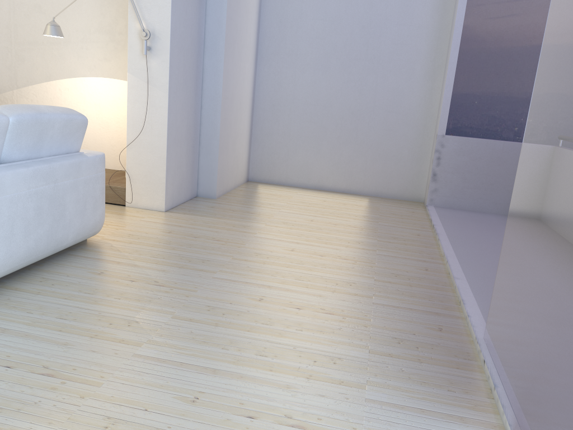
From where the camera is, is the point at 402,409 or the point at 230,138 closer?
the point at 402,409

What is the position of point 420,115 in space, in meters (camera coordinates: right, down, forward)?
(1.44, -1.08, 5.35)

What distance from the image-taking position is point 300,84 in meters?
5.53

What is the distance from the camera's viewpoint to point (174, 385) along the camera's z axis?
1.75 m

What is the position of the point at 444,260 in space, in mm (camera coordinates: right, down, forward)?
(1106, 320, 3485)

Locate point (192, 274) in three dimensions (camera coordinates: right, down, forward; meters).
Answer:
(-0.53, 0.34, 2.80)

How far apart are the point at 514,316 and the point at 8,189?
2.26 m

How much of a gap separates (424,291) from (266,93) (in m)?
3.47

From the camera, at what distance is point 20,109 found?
2.51 m

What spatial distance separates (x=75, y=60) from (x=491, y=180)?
4247mm

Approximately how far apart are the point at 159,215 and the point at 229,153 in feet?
4.11

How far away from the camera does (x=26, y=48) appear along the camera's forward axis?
4.80 metres

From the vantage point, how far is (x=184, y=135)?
4.30 meters

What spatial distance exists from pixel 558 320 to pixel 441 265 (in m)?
1.95

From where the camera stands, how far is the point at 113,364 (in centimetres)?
185

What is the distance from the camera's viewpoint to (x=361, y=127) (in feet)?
18.0

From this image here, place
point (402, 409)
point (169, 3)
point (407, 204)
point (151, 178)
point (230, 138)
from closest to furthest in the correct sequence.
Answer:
point (402, 409) → point (169, 3) → point (151, 178) → point (230, 138) → point (407, 204)

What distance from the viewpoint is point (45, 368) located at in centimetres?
179

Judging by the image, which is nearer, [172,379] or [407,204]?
[172,379]

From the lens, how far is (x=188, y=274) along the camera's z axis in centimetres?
280

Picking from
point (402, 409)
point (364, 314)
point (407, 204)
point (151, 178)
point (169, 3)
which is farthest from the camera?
point (407, 204)

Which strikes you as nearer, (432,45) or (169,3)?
(169,3)

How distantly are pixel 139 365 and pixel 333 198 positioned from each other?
3.68 meters
